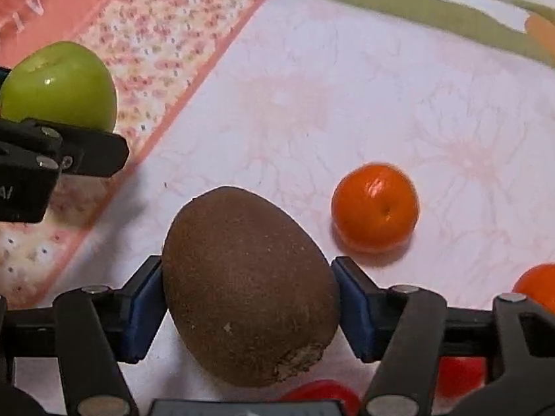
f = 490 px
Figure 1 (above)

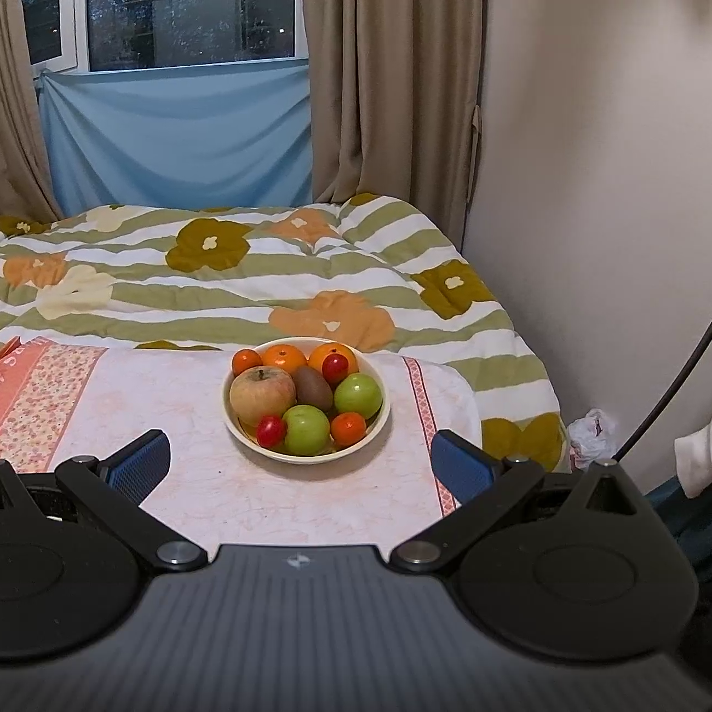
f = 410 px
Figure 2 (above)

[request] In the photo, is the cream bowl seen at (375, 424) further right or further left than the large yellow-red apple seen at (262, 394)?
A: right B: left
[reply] A
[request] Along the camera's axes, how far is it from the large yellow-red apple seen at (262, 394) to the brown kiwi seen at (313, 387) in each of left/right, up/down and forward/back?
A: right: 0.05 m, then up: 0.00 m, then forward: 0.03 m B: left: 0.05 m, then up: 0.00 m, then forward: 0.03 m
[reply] A
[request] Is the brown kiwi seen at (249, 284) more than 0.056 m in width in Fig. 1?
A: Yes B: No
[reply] B
